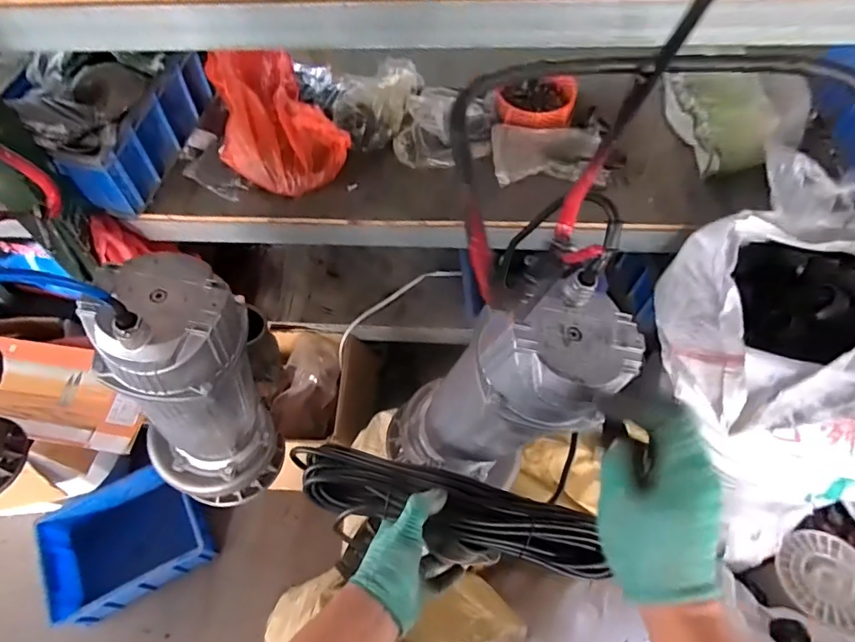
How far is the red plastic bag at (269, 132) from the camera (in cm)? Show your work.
Opposite edges: (211, 50), (317, 189)
Actual span ≈ 34.5 cm
Apparent span = sqrt((317 - 211)^2 + (189 - 50)^2) = 175 px
Focal length ≈ 480 px
Depth = focal length * actual span / apparent span = 480 * 34.5 / 175 = 94.6 cm
